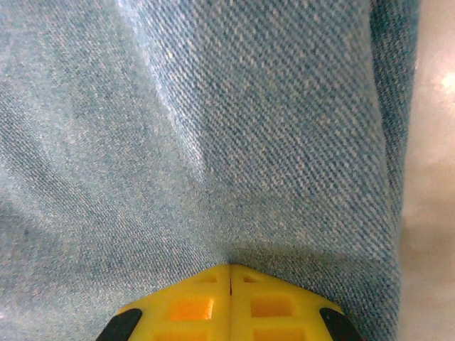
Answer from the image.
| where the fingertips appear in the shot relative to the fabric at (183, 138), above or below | Below. |
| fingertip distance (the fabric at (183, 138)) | 51 mm. |
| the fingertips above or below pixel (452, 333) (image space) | Above. |
